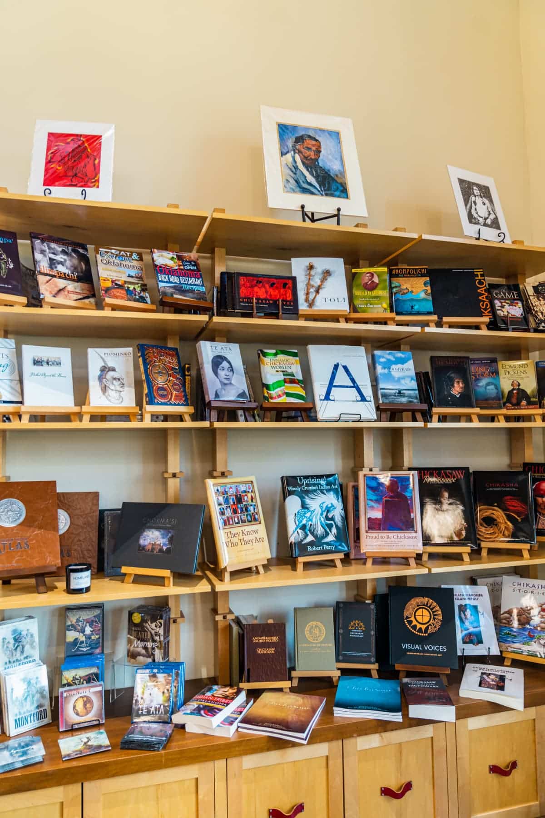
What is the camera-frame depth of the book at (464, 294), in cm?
257.6
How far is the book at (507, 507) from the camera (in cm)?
251.4
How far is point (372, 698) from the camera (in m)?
2.084
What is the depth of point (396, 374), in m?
2.463
